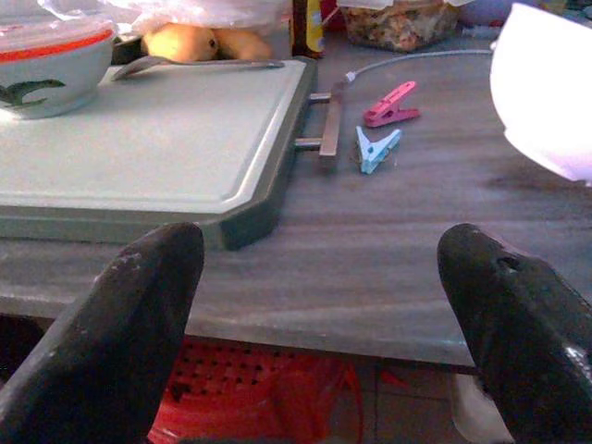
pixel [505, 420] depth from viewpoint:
3 inches.
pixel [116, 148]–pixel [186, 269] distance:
8 inches.
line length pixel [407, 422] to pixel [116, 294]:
34 inches.
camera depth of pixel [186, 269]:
3 inches.
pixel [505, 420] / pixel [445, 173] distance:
7 inches.
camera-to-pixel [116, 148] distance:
10 inches.
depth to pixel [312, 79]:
14 inches.
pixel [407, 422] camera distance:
31 inches.
